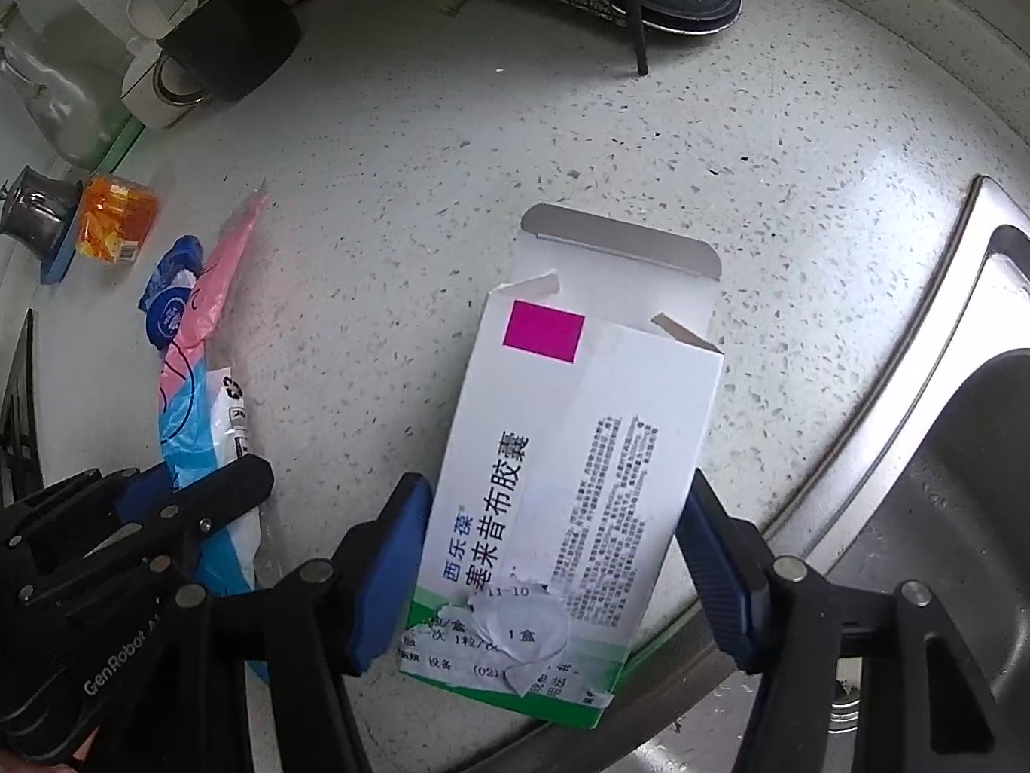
Tell me if the box would slide into a 0.07m opening without touching the sides. Format: JSON
Answer: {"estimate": true}
Can you tell how far the box is from the camera? (in m) Round it. Format: JSON
Answer: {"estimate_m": 0.10}
